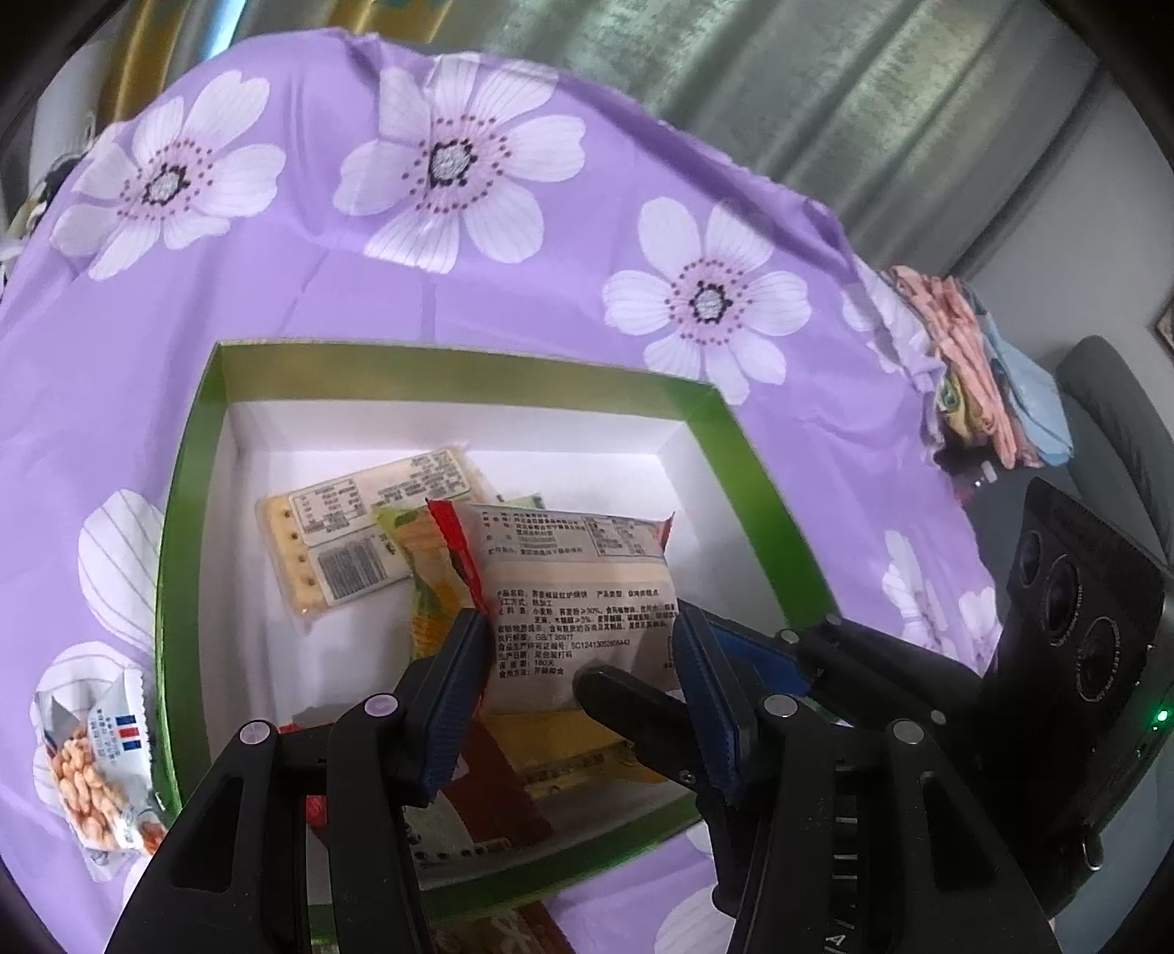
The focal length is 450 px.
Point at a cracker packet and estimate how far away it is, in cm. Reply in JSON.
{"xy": [572, 591], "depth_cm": 12.8}
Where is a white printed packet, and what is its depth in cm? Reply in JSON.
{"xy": [332, 555], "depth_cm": 16.3}
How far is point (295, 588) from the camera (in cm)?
15.0
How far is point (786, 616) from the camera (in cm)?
22.7
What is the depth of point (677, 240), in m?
0.401
